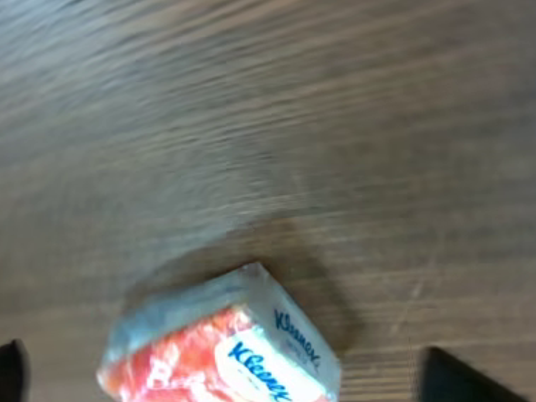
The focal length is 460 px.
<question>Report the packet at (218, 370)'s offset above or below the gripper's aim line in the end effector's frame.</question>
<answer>1.3 inches down.</answer>
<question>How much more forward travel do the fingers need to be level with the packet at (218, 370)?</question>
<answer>1.3 inches.</answer>
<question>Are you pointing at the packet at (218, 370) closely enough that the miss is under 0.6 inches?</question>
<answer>no</answer>
